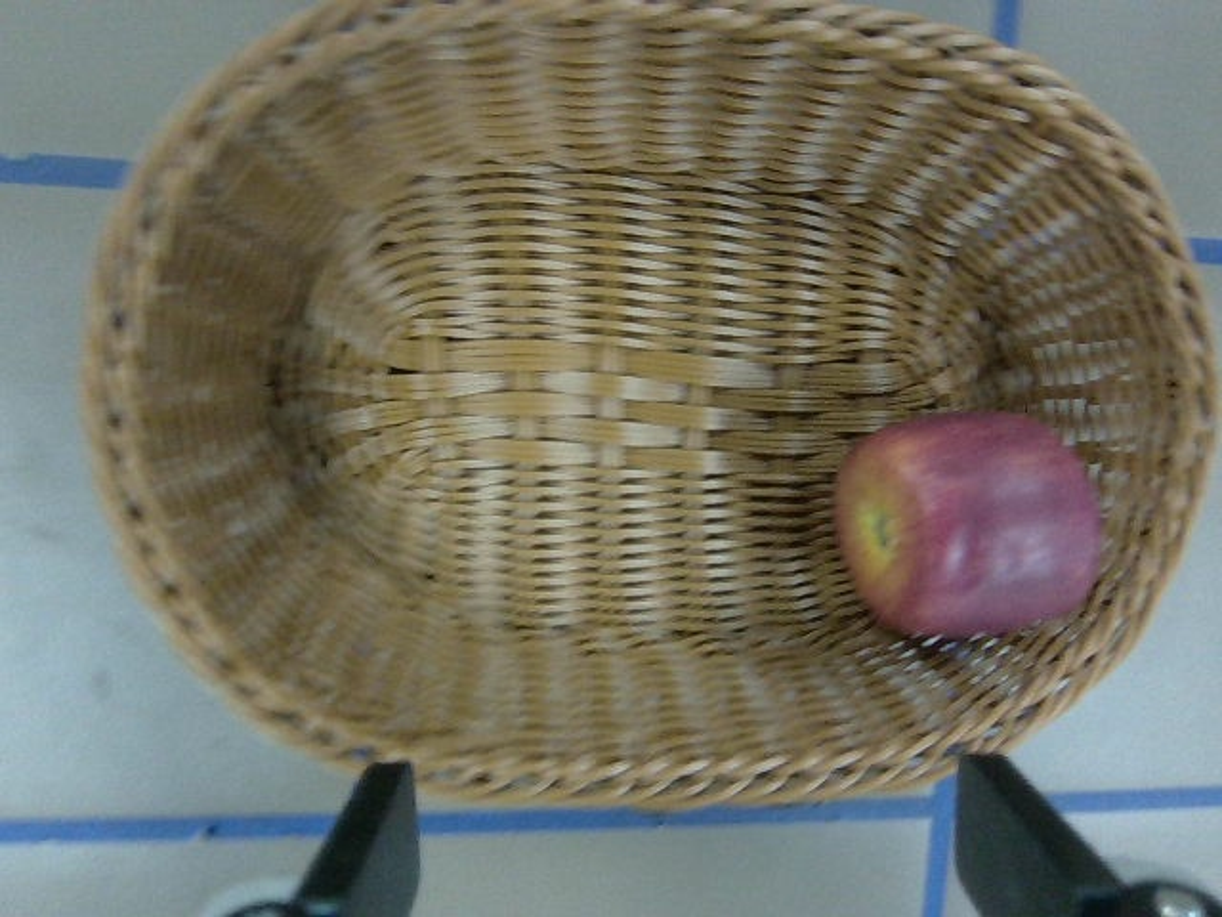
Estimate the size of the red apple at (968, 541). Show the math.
Physical size ≈ 7.5 cm
Edges: (968, 413), (968, 635)
Size in pixels = 635 - 413 = 222 px
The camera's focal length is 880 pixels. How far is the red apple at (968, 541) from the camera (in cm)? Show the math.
Depth = focal length × physical size / size in pixels = 880 × 7.5 / 222 = 29.7 cm
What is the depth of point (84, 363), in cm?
24.0
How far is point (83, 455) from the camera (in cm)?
30.4
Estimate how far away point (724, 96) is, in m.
0.284
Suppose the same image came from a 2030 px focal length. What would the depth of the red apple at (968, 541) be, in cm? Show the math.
Depth = focal length × physical size / size in pixels = 2030 × 7.5 / 222 = 68.6 cm
